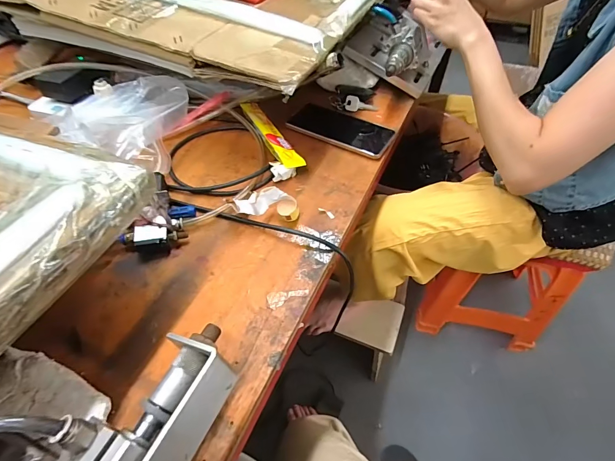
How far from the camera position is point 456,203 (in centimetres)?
56.1

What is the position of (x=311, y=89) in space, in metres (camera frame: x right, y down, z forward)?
(0.007, -0.253, 0.614)

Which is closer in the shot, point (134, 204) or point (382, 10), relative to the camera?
point (134, 204)

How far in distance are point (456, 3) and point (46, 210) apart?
59.0 centimetres

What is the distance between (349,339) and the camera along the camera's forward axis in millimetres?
869

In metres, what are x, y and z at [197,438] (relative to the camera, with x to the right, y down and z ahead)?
(-0.073, 0.137, 0.224)

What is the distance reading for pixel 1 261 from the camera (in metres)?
0.21

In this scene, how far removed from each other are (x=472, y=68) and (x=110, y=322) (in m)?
0.58

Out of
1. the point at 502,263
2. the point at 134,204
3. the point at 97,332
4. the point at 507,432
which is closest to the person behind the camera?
the point at 134,204

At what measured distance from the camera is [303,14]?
0.52 meters

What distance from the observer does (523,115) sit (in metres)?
0.47

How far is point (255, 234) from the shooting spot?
0.41 m

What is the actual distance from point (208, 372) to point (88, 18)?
0.54 m

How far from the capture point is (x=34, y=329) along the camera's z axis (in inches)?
12.44

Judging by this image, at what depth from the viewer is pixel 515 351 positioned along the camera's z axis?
1.03m

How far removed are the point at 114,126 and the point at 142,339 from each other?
29.1 centimetres

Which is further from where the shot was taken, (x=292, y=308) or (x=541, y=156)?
(x=541, y=156)

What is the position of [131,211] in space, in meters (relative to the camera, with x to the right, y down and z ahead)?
(-0.141, -0.015, 0.275)

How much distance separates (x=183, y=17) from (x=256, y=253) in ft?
1.19

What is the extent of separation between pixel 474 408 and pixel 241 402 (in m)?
0.98

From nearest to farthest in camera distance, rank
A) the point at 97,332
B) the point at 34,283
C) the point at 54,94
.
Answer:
the point at 34,283
the point at 97,332
the point at 54,94

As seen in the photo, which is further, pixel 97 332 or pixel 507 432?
pixel 507 432

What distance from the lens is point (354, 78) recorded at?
61.1 centimetres
